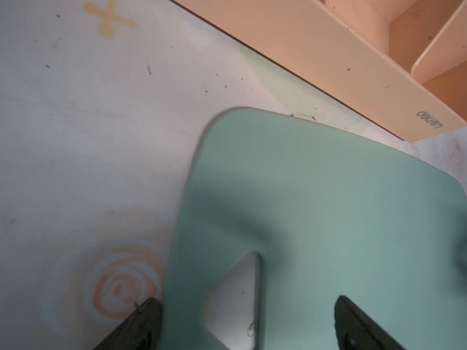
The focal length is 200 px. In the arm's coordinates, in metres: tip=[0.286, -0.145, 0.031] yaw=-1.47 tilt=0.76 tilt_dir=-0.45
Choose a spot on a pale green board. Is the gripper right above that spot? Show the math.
Pale green board: at (354, 219)
Where the gripper would land: (232, 288)
Gap right in the picture ≈ 0.101 m
Gap up in the picture ≈ 0.036 m
Picture right, in the arm's axes = (cos(yaw), sin(yaw)) = (cos(-1.47), sin(-1.47)) = (0.101, -0.995)
Picture up, in the arm's axes = (-sin(yaw), cos(yaw)) = (0.995, 0.101)
Move = gap right · picture right + gap up · picture up = 0.101 · (0.101, -0.995) + 0.036 · (0.995, 0.101) = (0.046, -0.097) m
Goal = tip + move = (0.286, -0.145) + (0.046, -0.097) = (0.332, -0.242) m
Length of the move = √(0.046² + (-0.097)²) = 0.107 m
Lined up (within 0.02 m)? 0.107 ≥ 0.02, so no
